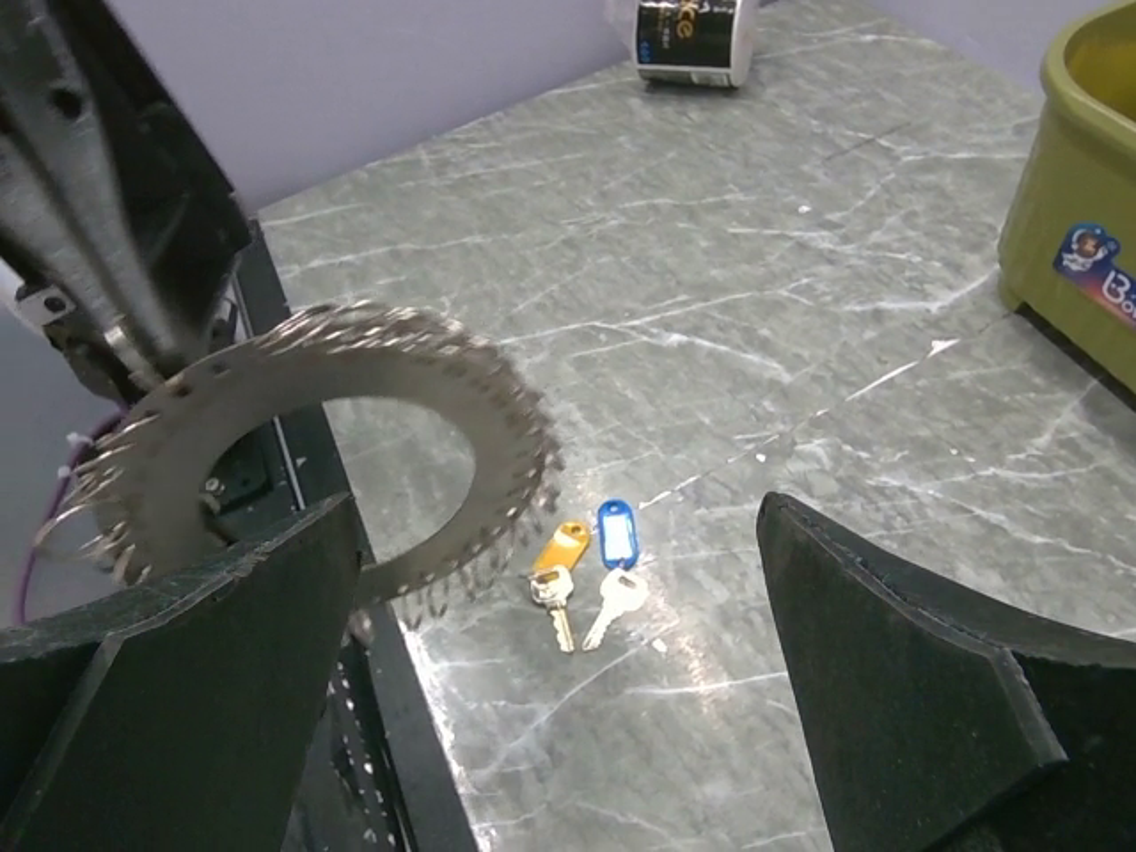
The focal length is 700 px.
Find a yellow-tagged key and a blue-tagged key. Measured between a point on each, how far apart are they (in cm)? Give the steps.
Yellow-tagged key: at (570, 540), depth ≈ 44.1 cm
Blue-tagged key: at (616, 522), depth ≈ 44.6 cm
Gap in the image plane ≈ 3.1 cm
Depth gap = 44.6 - 44.1 = 0.5 cm
Distance = √(gap in the image plane² + depth gap²) = √(3.1² + 0.5²) = 3.1 cm
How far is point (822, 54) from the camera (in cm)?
73.5
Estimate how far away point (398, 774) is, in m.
0.379
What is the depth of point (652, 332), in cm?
53.9
